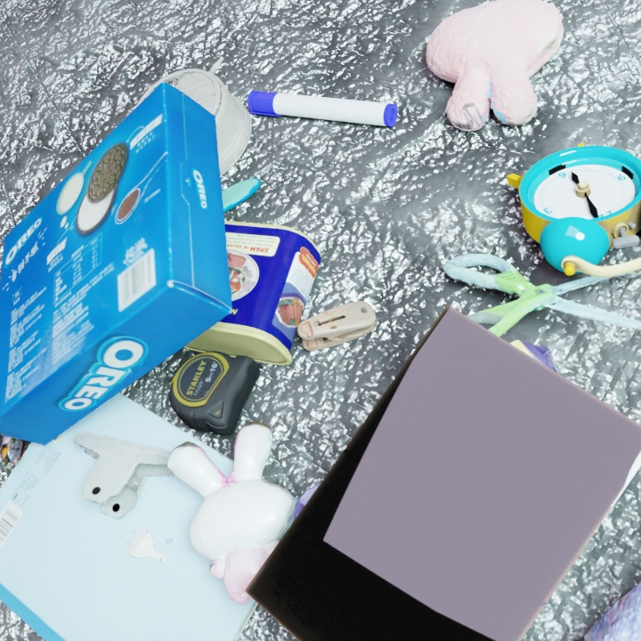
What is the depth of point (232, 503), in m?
0.538
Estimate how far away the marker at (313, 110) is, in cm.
70.6
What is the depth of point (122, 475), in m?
0.592
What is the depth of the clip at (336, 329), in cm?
60.9
